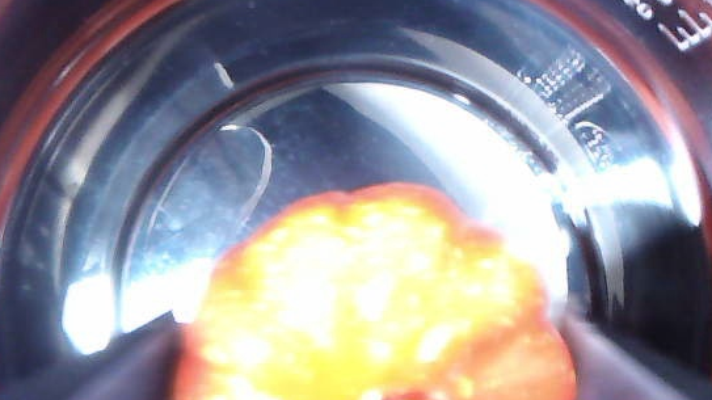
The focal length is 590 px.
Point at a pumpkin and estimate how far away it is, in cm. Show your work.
Location: (375, 377)
Edge pixels: (184, 352), (568, 352)
Size in the image = 568 - 184 = 384 px
Real size ≈ 6.4 cm
Depth = focal length * real size / size in the image = 590 * 6.4 / 384 = 9.8 cm
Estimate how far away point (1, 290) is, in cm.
14.3
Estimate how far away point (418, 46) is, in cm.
17.3
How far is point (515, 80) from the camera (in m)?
0.170
